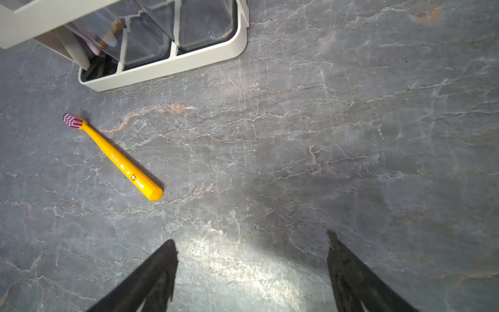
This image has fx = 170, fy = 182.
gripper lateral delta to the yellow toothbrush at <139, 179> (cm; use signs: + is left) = +11.8
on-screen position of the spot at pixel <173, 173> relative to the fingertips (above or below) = above
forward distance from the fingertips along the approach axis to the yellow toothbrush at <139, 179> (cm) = 8.9
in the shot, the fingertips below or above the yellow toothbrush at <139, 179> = below
